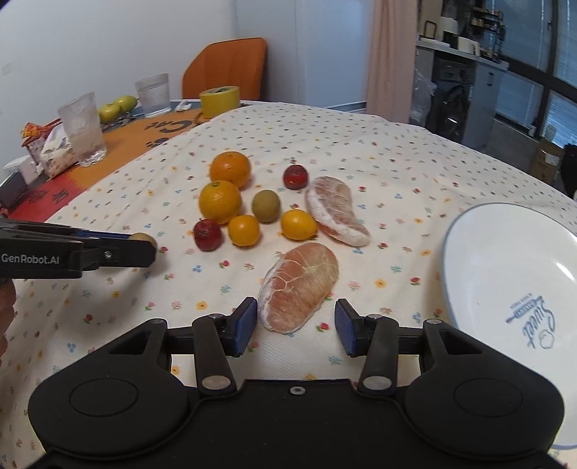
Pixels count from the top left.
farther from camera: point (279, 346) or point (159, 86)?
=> point (159, 86)
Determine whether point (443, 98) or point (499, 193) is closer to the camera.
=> point (499, 193)
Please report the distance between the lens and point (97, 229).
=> around 25 cm
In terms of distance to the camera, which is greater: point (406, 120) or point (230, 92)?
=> point (406, 120)
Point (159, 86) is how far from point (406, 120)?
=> around 107 cm
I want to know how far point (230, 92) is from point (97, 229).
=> around 36 cm
